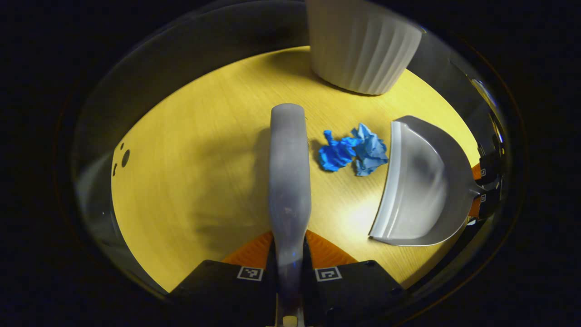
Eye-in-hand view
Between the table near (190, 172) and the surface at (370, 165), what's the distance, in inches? 9 in
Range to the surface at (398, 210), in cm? 15 cm
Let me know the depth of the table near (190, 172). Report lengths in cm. 17 cm
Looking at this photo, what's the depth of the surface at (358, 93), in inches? 8 in
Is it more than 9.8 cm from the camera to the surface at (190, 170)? Yes
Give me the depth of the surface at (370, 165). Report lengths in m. 0.15 m
